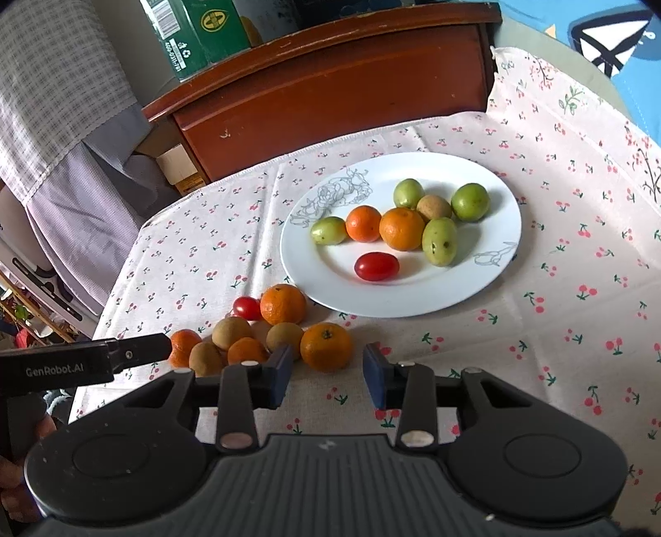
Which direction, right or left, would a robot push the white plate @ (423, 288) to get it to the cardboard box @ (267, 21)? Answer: left
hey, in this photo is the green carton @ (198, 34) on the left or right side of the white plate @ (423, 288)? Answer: left
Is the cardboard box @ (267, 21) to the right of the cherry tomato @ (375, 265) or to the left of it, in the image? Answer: left
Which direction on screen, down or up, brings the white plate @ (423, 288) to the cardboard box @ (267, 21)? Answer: up
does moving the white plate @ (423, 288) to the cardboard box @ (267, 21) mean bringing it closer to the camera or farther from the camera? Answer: farther
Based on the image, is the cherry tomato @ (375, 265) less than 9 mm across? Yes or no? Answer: no
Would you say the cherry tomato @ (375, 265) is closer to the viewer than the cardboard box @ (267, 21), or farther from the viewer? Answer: closer
